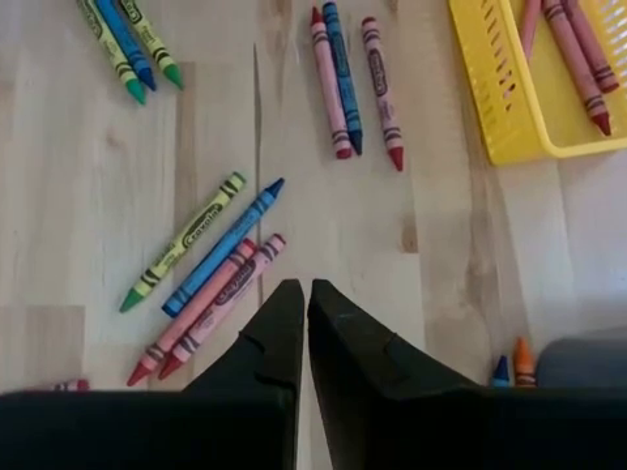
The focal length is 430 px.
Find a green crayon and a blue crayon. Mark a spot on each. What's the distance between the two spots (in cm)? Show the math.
Green crayon: pixel (98, 25), depth ~ 23.3 cm
Blue crayon: pixel (264, 201), depth ~ 22.3 cm
Difference across the image ~ 13.4 cm
Depth difference = 23.3 - 22.3 = 1.0 cm
Total distance = sqrt(difference across the image**2 + depth difference**2) = sqrt(13.4**2 + 1.0**2) = 13.4 cm
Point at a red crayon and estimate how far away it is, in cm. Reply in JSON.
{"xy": [578, 58], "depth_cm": 24.8}
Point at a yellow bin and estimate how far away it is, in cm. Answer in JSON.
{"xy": [537, 125], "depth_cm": 18.7}
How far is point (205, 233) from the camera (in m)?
0.224
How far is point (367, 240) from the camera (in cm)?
23.0
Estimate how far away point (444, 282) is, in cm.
22.9
